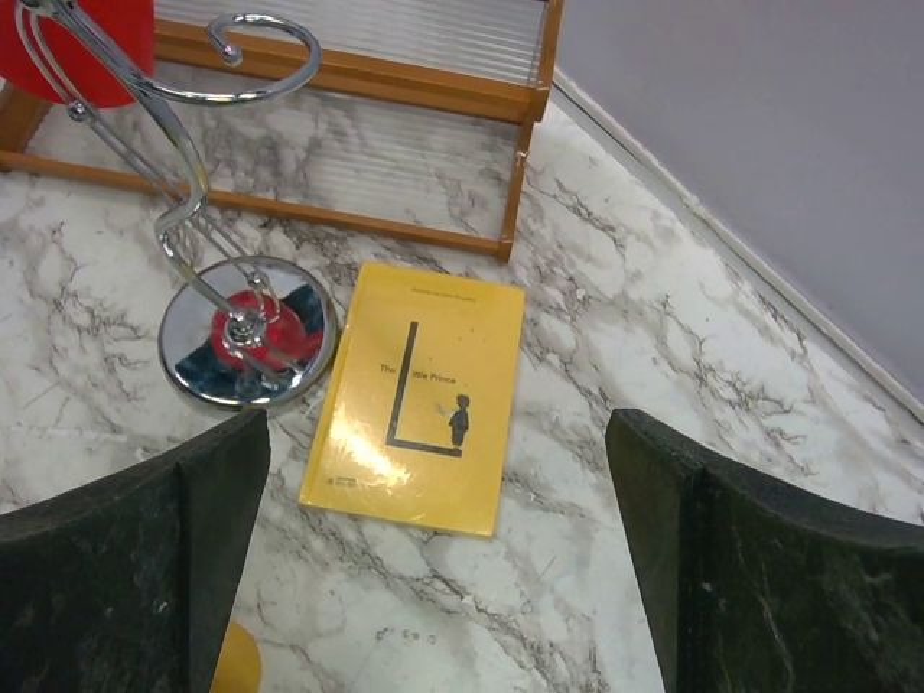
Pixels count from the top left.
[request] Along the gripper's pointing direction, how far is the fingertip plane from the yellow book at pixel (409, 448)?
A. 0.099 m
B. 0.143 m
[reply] B
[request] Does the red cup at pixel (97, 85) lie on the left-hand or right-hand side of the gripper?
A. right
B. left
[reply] B
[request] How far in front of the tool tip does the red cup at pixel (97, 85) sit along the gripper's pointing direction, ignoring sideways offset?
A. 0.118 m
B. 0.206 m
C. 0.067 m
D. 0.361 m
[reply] B
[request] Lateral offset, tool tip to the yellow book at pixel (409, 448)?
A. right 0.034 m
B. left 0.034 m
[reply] B
